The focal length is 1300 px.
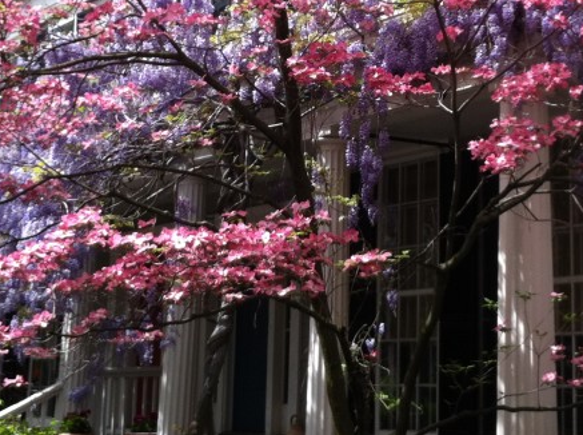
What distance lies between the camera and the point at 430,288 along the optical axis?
13353 millimetres

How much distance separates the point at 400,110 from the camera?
10.8 m

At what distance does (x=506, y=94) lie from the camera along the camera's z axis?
8.15 m

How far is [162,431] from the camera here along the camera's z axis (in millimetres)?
13029

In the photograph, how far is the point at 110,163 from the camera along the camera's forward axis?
35.8ft

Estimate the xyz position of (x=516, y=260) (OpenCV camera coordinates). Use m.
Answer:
(1.59, 0.31, 9.14)

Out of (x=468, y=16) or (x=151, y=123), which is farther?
(x=151, y=123)

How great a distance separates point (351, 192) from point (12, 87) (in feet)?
14.9

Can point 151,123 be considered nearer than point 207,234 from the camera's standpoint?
No

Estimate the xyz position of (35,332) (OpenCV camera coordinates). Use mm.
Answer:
(-2231, 999, 11624)

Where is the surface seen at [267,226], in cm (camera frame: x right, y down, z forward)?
(-15, 5, 821)

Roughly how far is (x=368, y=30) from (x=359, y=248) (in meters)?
4.24

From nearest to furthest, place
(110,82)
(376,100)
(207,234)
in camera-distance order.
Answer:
(207,234) → (376,100) → (110,82)

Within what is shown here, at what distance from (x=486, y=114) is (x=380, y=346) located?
11.5 ft

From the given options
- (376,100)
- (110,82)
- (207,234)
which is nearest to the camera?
(207,234)

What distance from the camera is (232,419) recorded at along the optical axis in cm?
1644

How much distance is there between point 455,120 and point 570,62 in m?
1.12

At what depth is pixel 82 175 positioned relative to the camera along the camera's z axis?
9.01m

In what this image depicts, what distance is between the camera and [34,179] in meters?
11.5

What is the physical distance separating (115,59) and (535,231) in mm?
3185

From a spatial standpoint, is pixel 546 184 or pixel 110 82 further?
pixel 110 82

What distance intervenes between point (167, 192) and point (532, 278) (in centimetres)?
641

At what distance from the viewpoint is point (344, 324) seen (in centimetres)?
1002
